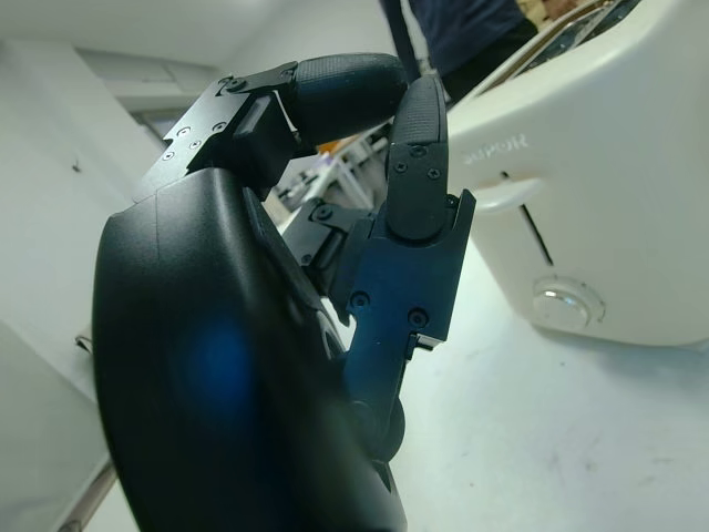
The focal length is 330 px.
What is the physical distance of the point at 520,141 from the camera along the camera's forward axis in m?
0.16

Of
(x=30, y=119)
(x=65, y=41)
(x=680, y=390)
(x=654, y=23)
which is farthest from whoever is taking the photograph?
(x=65, y=41)

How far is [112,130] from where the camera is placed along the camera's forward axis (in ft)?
6.08

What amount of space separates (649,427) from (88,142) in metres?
2.21

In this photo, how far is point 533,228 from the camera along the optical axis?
18.4 cm

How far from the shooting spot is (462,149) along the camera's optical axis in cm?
18.3

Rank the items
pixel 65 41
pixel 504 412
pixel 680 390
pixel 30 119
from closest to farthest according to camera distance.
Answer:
pixel 680 390
pixel 504 412
pixel 30 119
pixel 65 41

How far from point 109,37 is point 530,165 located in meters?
2.81

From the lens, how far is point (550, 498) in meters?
0.17

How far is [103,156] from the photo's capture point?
1.71 metres

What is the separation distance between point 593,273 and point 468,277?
174mm

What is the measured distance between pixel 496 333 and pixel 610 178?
0.519 feet

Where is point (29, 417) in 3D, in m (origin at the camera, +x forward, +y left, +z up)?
(0.927, 0.919, -0.464)

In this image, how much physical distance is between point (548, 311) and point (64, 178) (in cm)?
191.9

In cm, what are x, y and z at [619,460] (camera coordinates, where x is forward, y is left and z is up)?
(16.0, -13.6, -10.1)

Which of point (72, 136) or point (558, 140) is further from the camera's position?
point (72, 136)

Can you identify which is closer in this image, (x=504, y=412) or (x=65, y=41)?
(x=504, y=412)

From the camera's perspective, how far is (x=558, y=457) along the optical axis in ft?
0.58

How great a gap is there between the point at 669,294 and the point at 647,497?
3.71 inches

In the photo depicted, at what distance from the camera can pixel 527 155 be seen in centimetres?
16.0

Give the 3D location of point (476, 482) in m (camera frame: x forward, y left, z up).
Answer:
(0.193, -0.077, -0.133)

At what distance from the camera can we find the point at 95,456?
3.358 feet

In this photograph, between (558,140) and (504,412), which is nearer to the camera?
(558,140)
